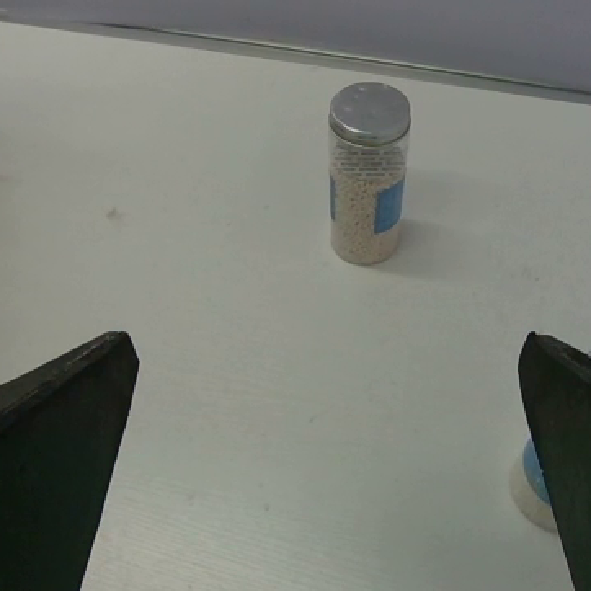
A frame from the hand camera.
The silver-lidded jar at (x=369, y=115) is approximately 5.4 centimeters in width.
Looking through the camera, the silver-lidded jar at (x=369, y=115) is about 44.3 centimeters away.
